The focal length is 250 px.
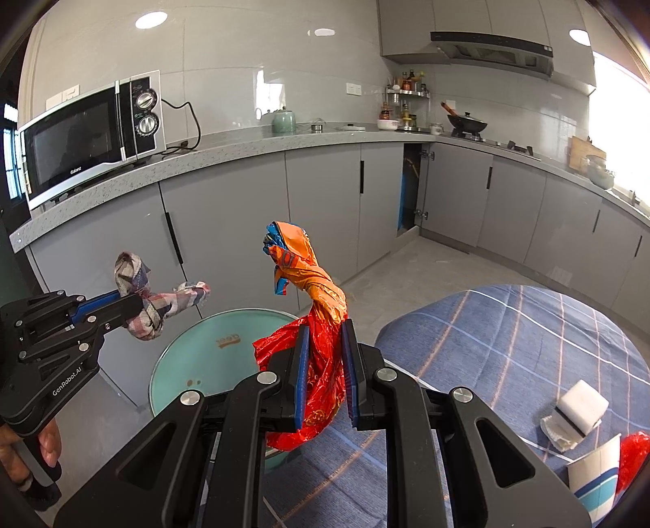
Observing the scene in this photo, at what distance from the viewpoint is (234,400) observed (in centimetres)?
6.4

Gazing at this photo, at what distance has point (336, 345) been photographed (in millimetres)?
112

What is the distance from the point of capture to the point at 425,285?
4.318ft

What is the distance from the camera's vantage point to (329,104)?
4.633 ft

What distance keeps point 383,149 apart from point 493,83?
142.8 centimetres

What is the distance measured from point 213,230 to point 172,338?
359 mm

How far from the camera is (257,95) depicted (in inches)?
42.04

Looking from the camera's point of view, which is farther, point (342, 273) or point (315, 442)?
point (342, 273)

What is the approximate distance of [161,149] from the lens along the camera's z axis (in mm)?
534

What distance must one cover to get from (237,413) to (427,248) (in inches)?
69.90

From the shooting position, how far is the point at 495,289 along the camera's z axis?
32.1 centimetres

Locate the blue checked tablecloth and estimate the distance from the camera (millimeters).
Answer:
(508,345), 235 millimeters

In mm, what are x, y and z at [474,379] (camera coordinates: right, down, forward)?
(159, 118, 206)

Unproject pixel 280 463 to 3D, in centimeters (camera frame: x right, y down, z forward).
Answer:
(-3.5, 17.1, 16.6)

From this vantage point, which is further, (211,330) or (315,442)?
(211,330)

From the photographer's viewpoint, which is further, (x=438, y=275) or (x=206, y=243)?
(x=438, y=275)

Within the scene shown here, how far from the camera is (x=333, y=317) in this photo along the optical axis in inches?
4.69

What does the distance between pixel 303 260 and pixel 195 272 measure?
1.981 feet

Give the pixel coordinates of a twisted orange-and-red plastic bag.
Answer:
(315, 293)
